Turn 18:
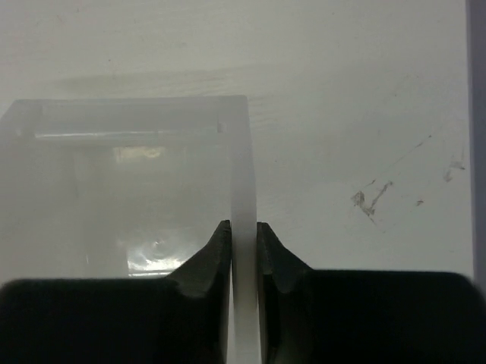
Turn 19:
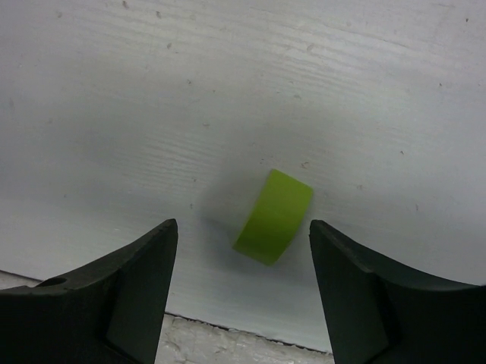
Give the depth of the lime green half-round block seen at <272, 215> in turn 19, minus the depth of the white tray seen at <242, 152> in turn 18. -0.044 meters
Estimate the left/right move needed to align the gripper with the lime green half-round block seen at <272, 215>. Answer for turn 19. right by 0.014 meters
